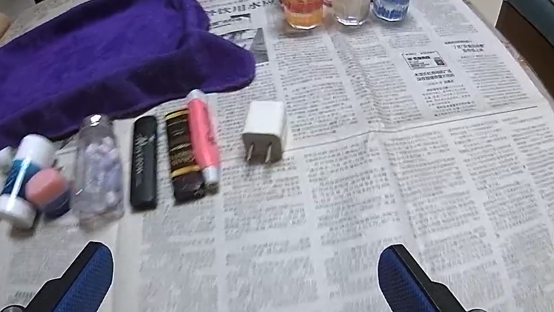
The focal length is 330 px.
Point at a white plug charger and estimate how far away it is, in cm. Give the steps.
Location: (263, 135)
Edge pixels: (264, 100), (264, 161)
Size in the image = 161 - 100 = 61 px
Physical size ~ 4.2 cm
Distance from the camera = focal length * physical size / size in the image = 330 * 4.2 / 61 = 22.7 cm
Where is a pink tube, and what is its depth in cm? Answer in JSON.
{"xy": [204, 139], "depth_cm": 23.0}
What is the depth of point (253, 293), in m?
0.177
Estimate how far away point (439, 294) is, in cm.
7.5
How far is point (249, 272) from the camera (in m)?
0.184
